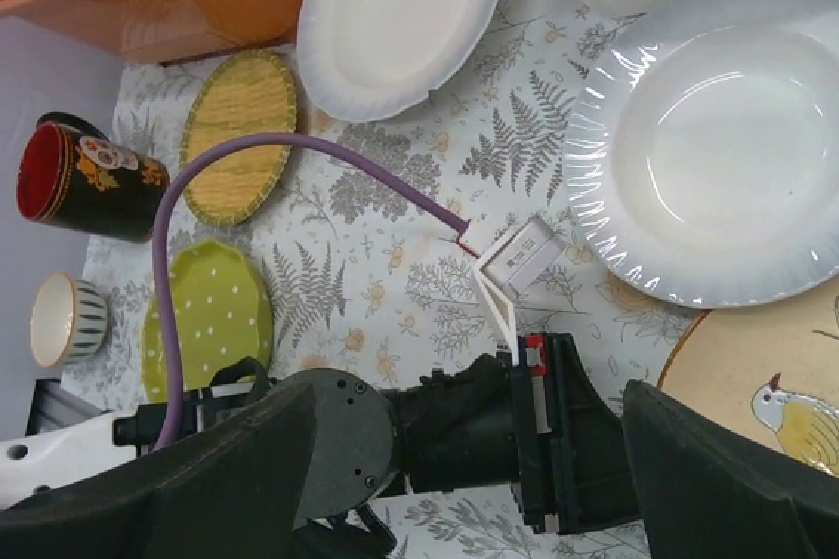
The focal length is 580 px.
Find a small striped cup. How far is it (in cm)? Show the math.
Location: (70, 312)
Endpoints: (68, 275), (68, 363)
Apparent span = 363 - 275 = 88 px
Physical span ≈ 10.0 cm
Depth = focal length * physical span / apparent span = 580 * 10.0 / 88 = 65.9 cm
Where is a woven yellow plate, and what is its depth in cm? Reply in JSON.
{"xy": [247, 96], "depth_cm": 57.9}
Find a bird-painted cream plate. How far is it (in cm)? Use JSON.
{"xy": [830, 374], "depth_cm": 28.9}
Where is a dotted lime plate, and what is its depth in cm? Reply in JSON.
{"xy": [218, 290], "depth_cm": 57.4}
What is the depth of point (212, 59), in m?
0.643
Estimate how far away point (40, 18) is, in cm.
56.7
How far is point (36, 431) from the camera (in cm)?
77.8
